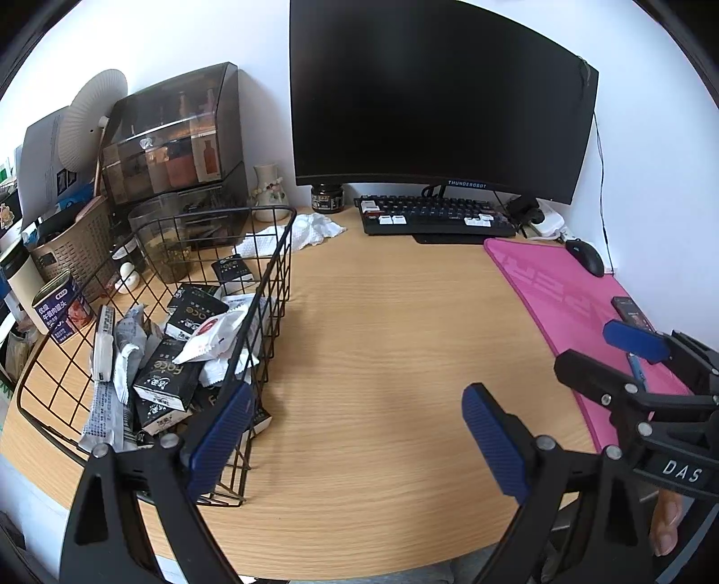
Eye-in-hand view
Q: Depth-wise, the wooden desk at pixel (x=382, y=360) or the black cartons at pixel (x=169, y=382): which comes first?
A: The black cartons is closer.
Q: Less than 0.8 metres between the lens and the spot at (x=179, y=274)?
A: yes
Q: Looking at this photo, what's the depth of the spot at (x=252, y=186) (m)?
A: Close to 0.507 metres.
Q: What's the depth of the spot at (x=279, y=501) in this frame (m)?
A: Roughly 0.168 metres.
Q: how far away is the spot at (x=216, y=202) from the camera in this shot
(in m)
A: Close to 0.381 metres.
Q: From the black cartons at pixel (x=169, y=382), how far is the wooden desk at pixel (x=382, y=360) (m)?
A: About 0.199 metres apart.
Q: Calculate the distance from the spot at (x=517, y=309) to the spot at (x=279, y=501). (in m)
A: About 0.357 metres, straight-line.
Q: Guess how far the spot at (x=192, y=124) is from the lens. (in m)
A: Depth: 0.286 metres.
